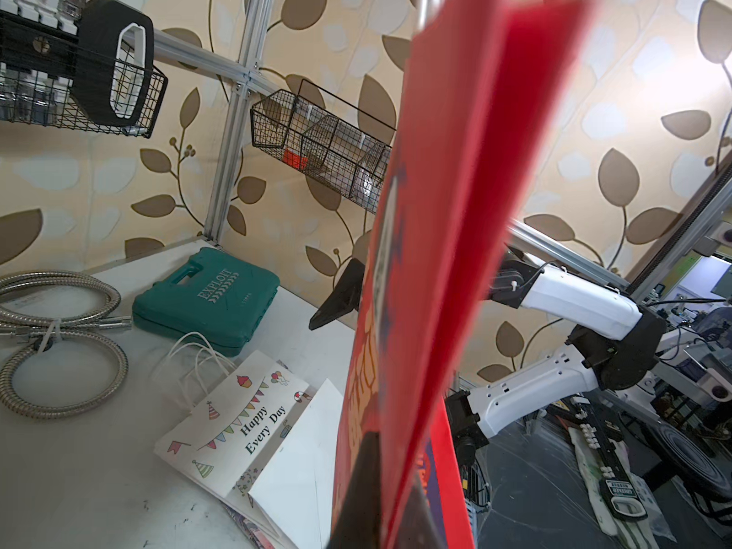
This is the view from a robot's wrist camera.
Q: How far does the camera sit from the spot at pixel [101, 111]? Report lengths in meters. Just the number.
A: 0.390
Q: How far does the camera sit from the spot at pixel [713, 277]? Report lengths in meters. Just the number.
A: 0.601
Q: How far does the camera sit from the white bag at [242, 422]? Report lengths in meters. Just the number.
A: 0.479
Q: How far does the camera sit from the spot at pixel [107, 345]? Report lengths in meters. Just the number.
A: 0.506
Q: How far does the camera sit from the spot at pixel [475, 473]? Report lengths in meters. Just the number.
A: 0.579
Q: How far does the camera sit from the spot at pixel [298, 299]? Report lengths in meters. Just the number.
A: 0.824
